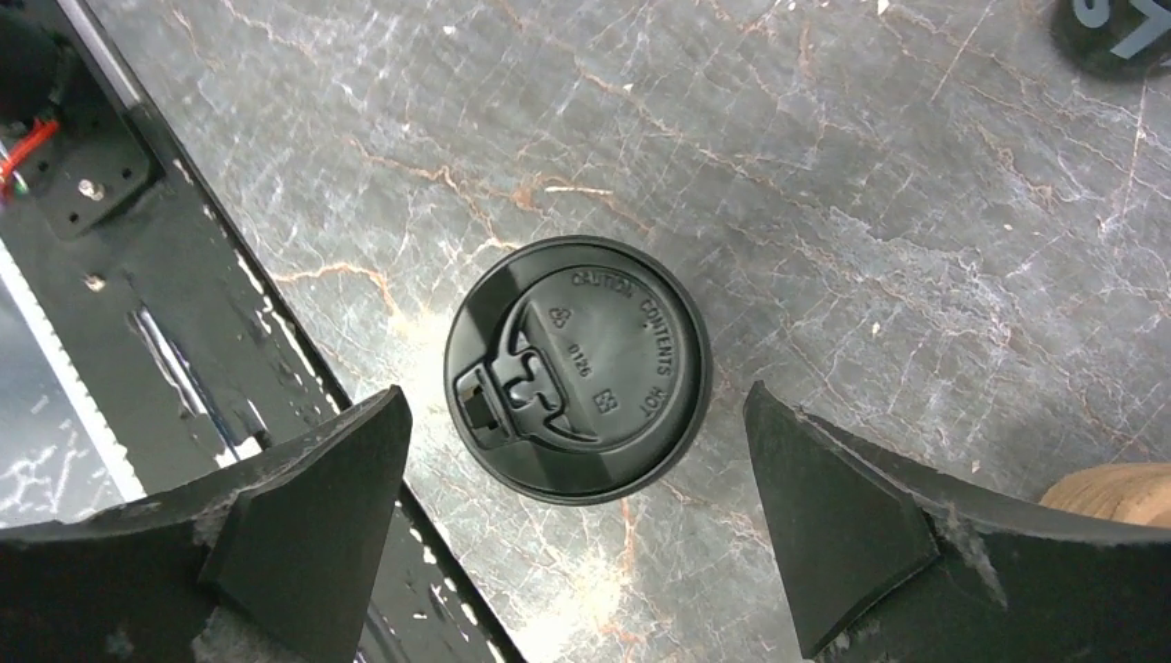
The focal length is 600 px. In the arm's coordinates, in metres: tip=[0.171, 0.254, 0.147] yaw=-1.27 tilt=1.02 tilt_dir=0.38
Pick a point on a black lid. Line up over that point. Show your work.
Black lid: pixel (579, 355)
Where the gripper would land: (594, 402)
Offset right in the image ≈ -0.004 m
Offset up in the image ≈ 0.014 m
Image right, in the arm's axes = (cos(yaw), sin(yaw)) = (cos(-1.27), sin(-1.27)) = (0.296, -0.955)
Image up, in the arm's axes = (-sin(yaw), cos(yaw)) = (0.955, 0.296)
Move = offset right · image right + offset up · image up = -0.004 · (0.296, -0.955) + 0.014 · (0.955, 0.296) = (0.012, 0.008) m
Target = tip + move = (0.171, 0.254) + (0.012, 0.008) = (0.183, 0.262) m
Distance to move = √(0.012² + 0.008²) = 0.014 m
Lined up before moving (within 0.02 m)? 0.014 < 0.02, so yes
